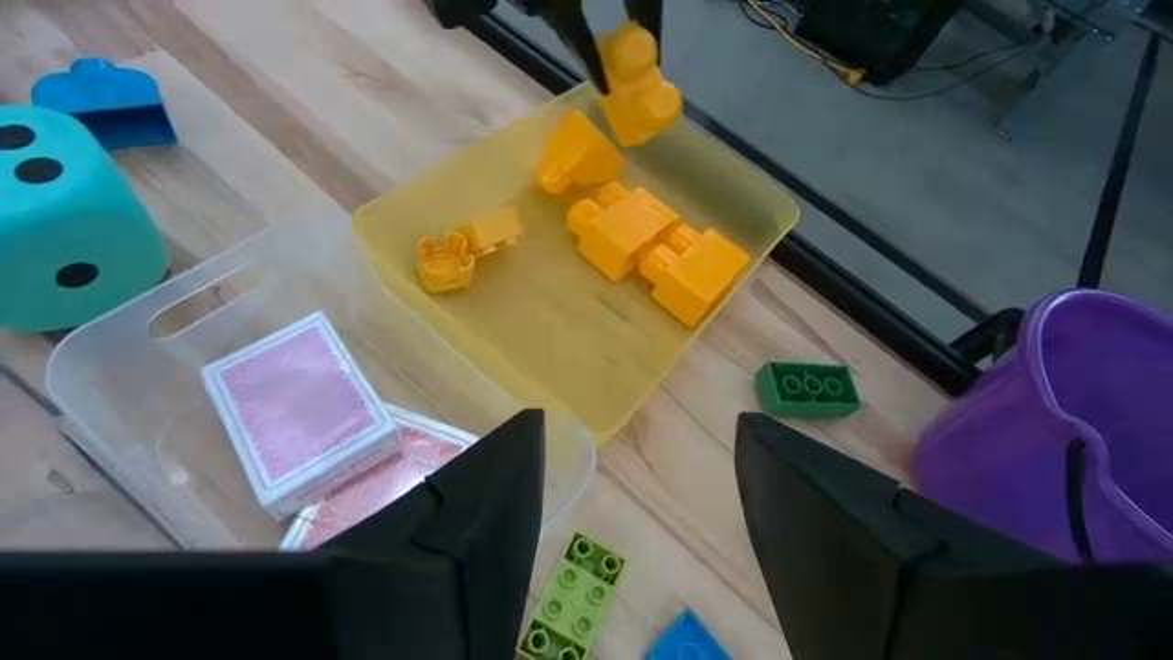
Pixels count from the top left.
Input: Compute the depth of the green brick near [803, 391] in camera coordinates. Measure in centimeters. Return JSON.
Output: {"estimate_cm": 39.8}
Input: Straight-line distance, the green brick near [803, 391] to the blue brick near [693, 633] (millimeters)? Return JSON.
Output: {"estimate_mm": 173}
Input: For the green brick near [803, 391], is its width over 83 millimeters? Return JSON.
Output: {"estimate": false}
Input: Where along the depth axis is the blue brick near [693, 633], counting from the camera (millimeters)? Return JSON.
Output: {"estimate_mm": 306}
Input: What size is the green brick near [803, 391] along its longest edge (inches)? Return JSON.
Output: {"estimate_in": 2.8}
